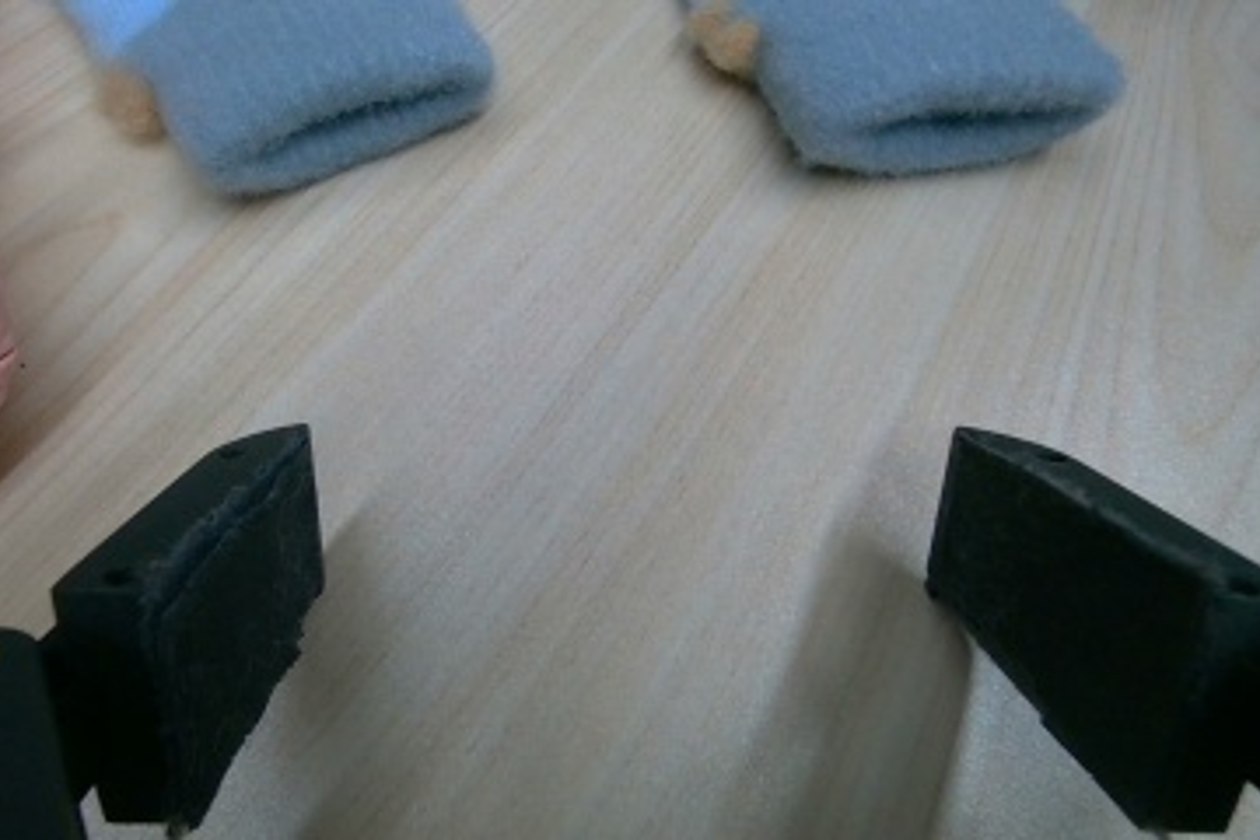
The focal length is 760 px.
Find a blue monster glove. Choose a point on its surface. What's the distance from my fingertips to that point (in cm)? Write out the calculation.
Where the fingertips would meet: at (625, 470), depth ~ 11.4 cm
Blue monster glove: at (911, 85), depth ~ 12.3 cm
Ahead = object depth - fingertip depth = 12.3 - 11.4 = 0.9 cm
Right of the fingertips ~ 4.8 cm
Down from the fingertips ~ -6.2 cm
Straight-line distance = sqrt(ahead**2 + right**2 + down**2) = sqrt(0.9**2 + 4.8**2 + (-6.2)**2) = 7.9 cm
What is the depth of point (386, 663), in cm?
9.8
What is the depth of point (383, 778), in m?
0.09
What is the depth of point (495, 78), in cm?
14.9
